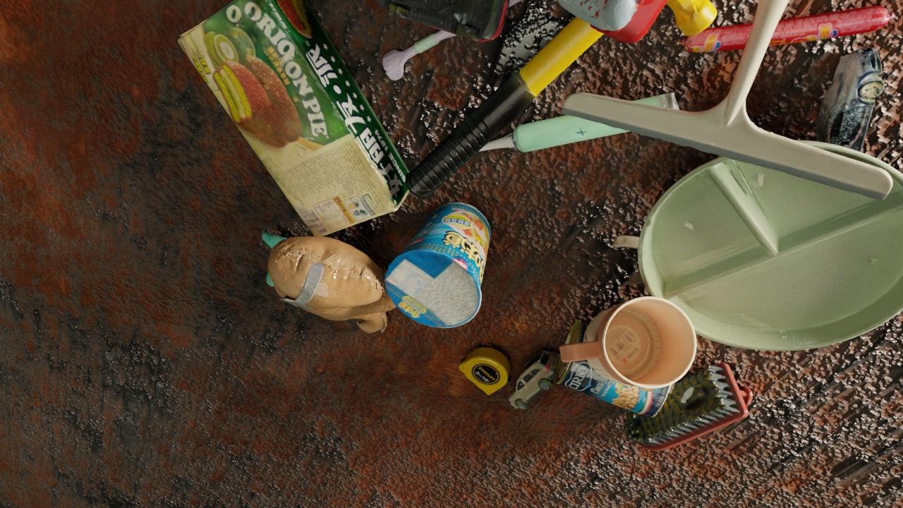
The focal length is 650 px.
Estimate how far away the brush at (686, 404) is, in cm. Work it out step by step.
Edge pixels: (629, 436), (747, 387)
True size parallel to the image plane: about 14.6 cm
Size in pixels = sqrt((747 - 629)^2 + (436 - 387)^2) = 128 px
Distance from the camera = focal length * true size / size in pixels = 650 * 14.6 / 128 = 74.1 cm
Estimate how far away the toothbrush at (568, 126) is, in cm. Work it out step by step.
Edge pixels: (480, 150), (679, 107)
True size parallel to the image plane: about 19.0 cm
Size in pixels = sqrt((679 - 480)^2 + (150 - 107)^2) = 204 px
Distance from the camera = focal length * true size / size in pixels = 650 * 19.0 / 204 = 60.5 cm
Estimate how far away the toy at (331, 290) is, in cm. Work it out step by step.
Edge pixels: (269, 253), (395, 307)
True size parallel to the image plane: about 15.5 cm
Size in pixels = sqrt((395 - 269)^2 + (307 - 253)^2) = 137 px
Distance from the camera = focal length * true size / size in pixels = 650 * 15.5 / 137 = 73.5 cm
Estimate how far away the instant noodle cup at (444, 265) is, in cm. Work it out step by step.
Edge pixels: (442, 205), (442, 328)
True size parallel to the image plane: about 12.7 cm
Size in pixels = 328 - 205 = 123 px
Distance from the camera = focal length * true size / size in pixels = 650 * 12.7 / 123 = 67.1 cm
